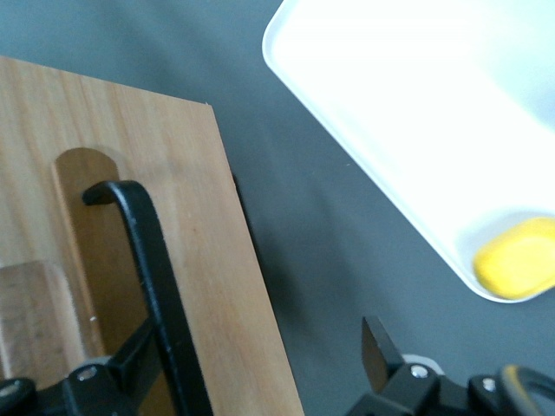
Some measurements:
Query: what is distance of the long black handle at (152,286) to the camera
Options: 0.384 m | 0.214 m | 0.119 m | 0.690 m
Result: 0.119 m
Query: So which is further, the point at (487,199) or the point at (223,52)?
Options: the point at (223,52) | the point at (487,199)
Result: the point at (223,52)
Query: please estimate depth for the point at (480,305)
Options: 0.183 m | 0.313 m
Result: 0.313 m
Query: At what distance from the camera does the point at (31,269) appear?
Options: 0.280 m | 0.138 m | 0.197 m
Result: 0.138 m
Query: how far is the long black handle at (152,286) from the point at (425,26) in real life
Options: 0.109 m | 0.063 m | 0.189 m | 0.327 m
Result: 0.327 m
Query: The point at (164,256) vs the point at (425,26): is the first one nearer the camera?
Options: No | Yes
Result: Yes
